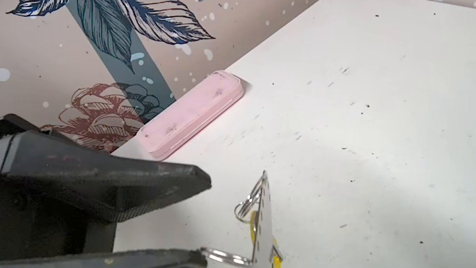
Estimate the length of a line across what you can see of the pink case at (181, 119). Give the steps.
Real size ~ 20.4 cm
Edges: (145, 149), (235, 76)
Size in pixels = sqrt((235 - 145)**2 + (149 - 76)**2) = 116 px
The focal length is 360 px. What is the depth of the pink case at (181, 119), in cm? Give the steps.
Depth = focal length * real size / size in pixels = 360 * 20.4 / 116 = 63.3 cm
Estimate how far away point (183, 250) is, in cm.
12.5
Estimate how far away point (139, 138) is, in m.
0.645
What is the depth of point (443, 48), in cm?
55.2
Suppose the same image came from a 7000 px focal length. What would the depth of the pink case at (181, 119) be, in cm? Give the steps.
Depth = focal length * real size / size in pixels = 7000 * 20.4 / 116 = 1231.0 cm
